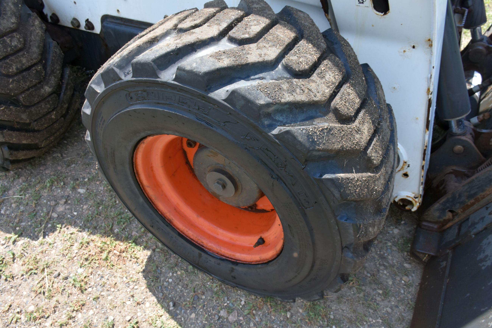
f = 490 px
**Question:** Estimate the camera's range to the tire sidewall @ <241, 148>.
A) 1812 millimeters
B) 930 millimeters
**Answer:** B

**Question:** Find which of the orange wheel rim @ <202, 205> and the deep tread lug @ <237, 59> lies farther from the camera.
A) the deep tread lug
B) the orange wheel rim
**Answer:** B

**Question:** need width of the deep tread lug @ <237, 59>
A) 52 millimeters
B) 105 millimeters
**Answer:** A

